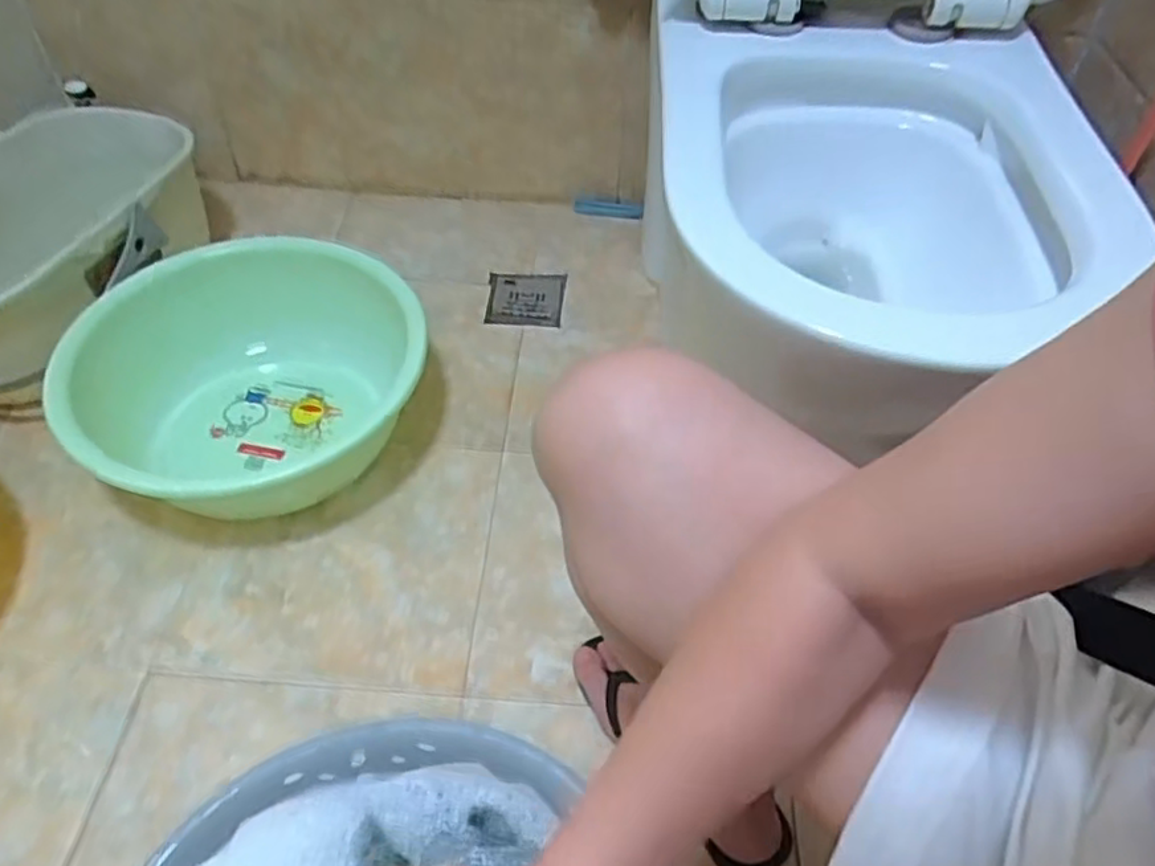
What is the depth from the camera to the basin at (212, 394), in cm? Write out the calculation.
Edge pixels: (45, 373), (422, 373)
Actual span parallel to the image plane ≈ 38.7 cm
Apparent span = 422 − 45 = 377 px
Focal length ≈ 800 px
Depth = focal length × actual span / apparent span = 800 × 38.7 / 377 = 82.1 cm
